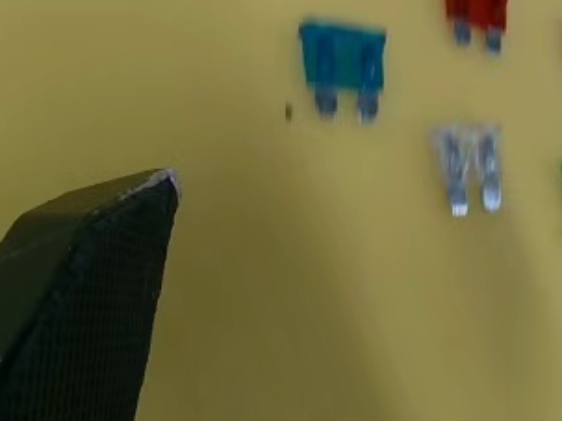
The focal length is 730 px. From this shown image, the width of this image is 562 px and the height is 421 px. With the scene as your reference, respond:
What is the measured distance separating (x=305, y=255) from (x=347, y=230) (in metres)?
0.011

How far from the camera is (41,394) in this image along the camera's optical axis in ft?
0.219

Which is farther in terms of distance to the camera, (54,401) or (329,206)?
(329,206)

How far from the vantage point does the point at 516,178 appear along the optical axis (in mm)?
165

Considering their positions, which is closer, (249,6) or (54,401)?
(54,401)

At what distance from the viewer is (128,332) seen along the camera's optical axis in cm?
8.7

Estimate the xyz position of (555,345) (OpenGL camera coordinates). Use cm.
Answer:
(6.1, -3.0, -15.9)

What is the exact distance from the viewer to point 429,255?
150 millimetres

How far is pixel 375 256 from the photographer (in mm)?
144

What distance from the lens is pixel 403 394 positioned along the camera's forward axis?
14.0 cm

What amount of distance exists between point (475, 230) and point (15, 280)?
0.109m

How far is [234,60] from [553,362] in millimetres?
94

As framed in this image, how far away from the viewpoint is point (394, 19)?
0.520 feet

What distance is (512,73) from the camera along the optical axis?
173 mm

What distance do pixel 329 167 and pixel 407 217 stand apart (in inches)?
0.79

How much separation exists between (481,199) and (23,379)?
116 mm

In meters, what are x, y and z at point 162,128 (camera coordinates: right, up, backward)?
(-0.021, 0.014, -0.129)

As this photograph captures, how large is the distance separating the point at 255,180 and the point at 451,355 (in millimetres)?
53

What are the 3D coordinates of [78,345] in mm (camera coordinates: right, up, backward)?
(-19, -13, -73)

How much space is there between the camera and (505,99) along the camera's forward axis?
6.67 inches

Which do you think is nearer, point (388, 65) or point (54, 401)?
point (54, 401)
